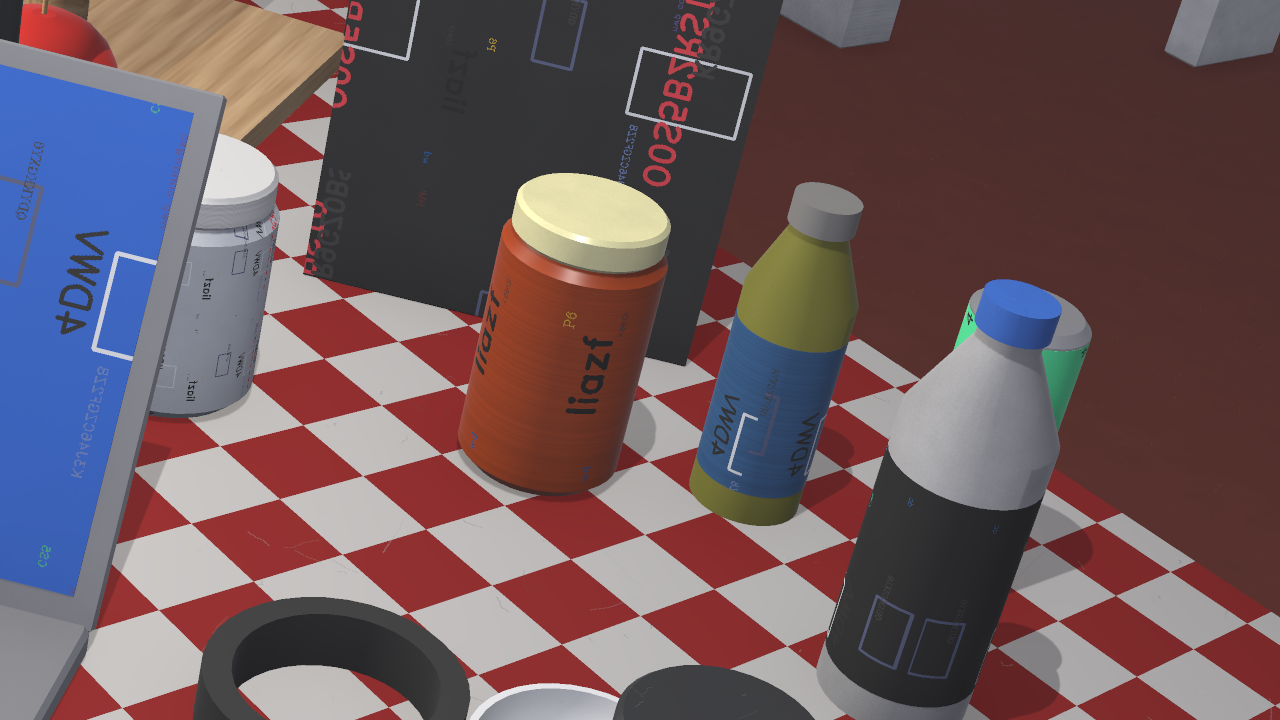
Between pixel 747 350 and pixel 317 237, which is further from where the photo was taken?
pixel 317 237

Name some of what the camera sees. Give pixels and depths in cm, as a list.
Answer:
- bottle [947,519]: 89.5 cm

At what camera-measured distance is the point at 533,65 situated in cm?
110.5

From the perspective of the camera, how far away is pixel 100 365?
86.5 cm

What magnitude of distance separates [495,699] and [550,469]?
177 mm

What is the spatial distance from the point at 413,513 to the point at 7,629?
20.1 centimetres

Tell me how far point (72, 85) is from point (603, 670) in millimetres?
303

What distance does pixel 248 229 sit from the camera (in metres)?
0.995

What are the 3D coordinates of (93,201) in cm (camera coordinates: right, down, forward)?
(-19.9, -5.8, 86.4)

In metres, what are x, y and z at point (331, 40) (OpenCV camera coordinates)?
(-0.181, -0.188, 1.394)

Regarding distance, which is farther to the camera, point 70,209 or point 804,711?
point 70,209

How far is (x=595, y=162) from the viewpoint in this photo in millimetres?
1125

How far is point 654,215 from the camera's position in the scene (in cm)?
101.1

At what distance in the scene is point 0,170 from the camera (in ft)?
2.835

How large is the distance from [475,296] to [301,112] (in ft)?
0.753

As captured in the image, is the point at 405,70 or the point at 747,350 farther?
the point at 405,70

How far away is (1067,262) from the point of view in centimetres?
300.9

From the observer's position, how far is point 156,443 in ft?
3.301
